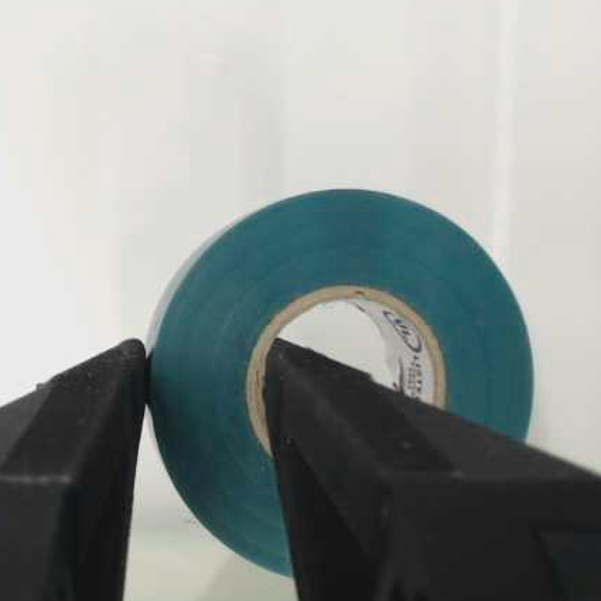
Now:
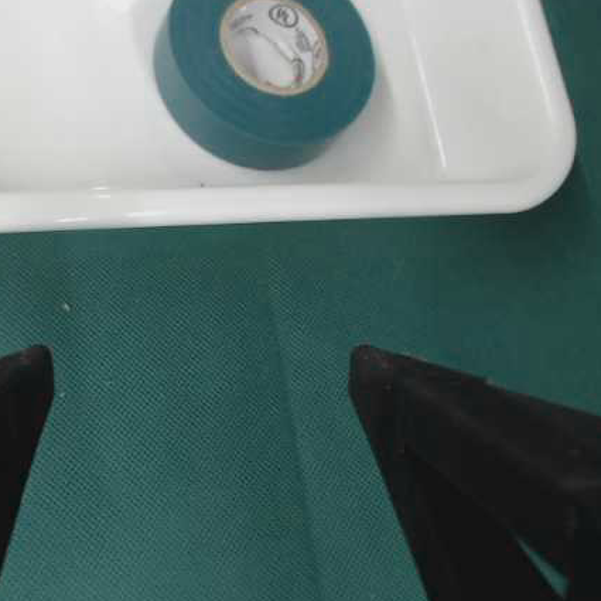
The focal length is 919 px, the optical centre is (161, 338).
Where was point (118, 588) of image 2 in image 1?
out of view
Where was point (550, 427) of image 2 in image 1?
on the gripper
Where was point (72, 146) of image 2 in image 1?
hidden
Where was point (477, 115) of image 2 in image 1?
hidden
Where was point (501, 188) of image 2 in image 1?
out of view
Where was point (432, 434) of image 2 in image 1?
on the gripper
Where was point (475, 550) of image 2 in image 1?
on the gripper
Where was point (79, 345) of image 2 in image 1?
out of view
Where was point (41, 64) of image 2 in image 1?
[17, 351]
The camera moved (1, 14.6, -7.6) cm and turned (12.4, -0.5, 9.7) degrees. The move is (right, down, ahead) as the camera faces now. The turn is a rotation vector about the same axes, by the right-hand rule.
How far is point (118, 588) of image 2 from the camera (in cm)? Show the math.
Same point in image 1: out of view, so can't triangulate
Estimated depth ≈ 25.7 cm
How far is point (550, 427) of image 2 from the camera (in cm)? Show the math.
Same point in image 1: it moves with the camera, so can't triangulate
Estimated depth ≈ 10.4 cm
